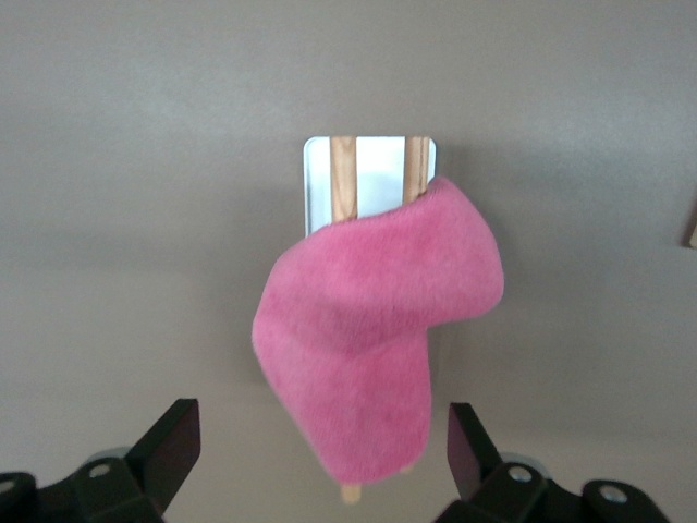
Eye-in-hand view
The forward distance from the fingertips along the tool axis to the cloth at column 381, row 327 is 0.086 m.
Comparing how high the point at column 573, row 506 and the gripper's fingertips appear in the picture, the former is lower.
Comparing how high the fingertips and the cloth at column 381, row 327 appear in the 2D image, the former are lower.
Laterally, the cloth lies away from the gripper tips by 0.028 m to the right.
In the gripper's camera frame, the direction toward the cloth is up.
